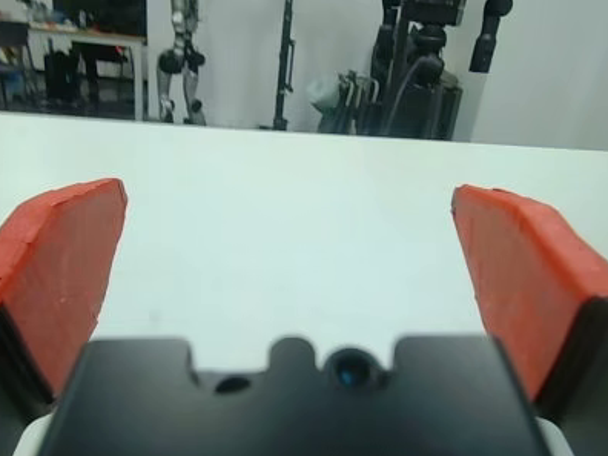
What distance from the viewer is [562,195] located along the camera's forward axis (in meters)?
0.530

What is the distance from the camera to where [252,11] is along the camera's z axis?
299.6 centimetres

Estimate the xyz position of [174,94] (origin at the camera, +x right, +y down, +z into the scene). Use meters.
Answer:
(-0.773, -0.795, 2.748)

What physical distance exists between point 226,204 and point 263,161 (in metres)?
0.169

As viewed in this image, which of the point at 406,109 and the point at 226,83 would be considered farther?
the point at 226,83

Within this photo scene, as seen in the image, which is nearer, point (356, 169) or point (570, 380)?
point (570, 380)

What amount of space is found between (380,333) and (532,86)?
292.5cm

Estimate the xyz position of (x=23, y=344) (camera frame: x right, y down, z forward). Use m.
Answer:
(-0.048, 0.020, 0.077)

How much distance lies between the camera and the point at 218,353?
209 millimetres

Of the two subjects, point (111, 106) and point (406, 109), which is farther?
point (111, 106)

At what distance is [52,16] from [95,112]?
2.335 feet

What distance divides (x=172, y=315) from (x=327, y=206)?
0.216m

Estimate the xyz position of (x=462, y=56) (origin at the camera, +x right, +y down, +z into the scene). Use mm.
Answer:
(781, -846, 2309)

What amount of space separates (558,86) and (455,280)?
9.571 ft

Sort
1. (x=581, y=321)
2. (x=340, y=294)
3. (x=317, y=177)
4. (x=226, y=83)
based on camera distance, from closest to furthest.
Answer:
(x=581, y=321)
(x=340, y=294)
(x=317, y=177)
(x=226, y=83)

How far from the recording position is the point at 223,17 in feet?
9.848

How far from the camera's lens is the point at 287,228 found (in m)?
0.359

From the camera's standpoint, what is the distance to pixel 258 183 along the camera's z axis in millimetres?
461

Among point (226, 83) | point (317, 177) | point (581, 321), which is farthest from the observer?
point (226, 83)

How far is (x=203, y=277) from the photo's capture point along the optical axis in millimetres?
275

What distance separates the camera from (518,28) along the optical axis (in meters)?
2.595

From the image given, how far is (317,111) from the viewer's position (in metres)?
3.191
